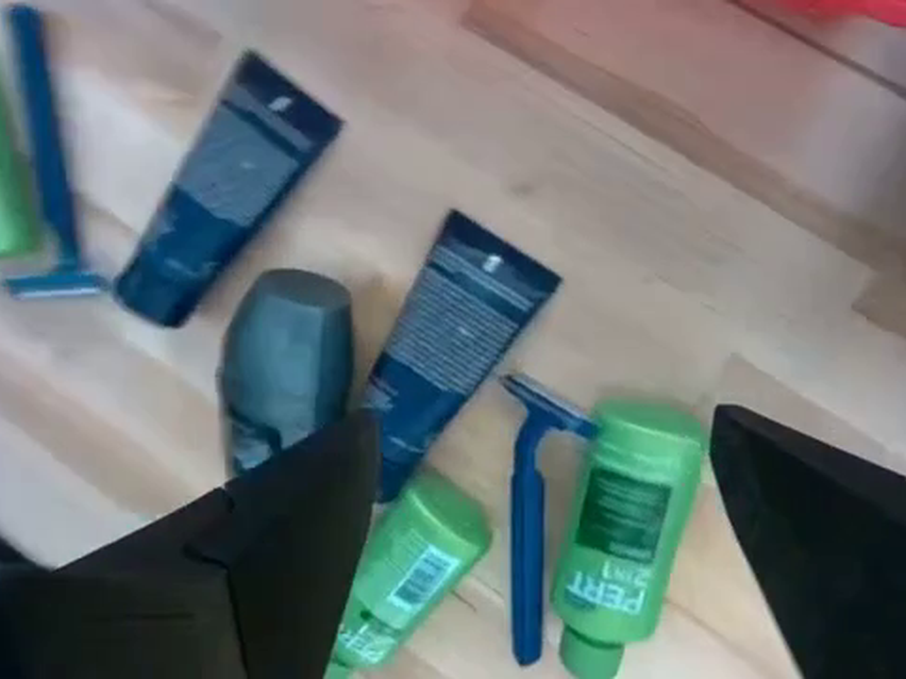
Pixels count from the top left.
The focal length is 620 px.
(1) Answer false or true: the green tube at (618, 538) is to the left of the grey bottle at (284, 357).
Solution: False
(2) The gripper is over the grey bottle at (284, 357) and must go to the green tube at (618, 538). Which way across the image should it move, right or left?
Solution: Right
